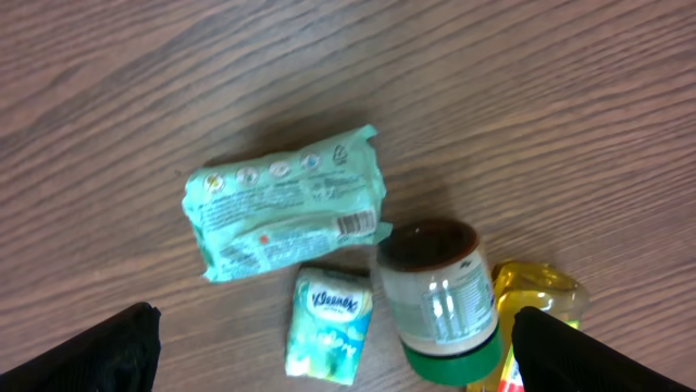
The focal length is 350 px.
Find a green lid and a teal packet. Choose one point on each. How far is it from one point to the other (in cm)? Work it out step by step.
Green lid: pixel (455, 370), depth ≈ 21.0 cm
Teal packet: pixel (281, 207), depth ≈ 21.6 cm
Difference across the image ≈ 14.3 cm
Depth difference = 21.6 - 21.0 = 0.6 cm
Straight-line distance = √(difference across the image² + depth difference²) = √(14.3² + 0.6²) = 14.3 cm
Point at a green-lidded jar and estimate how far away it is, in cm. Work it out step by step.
Pixel: (433, 268)
Edges: (394, 315), (493, 290)
Size in pixels = √((493 - 394)² + (315 - 290)²) = 102 px
True size ≈ 6.0 cm
Distance from the camera = focal length · true size / size in pixels = 350 · 6.0 / 102 = 20.6 cm
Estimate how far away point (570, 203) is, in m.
0.259
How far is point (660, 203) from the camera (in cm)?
26.6
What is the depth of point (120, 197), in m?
0.228
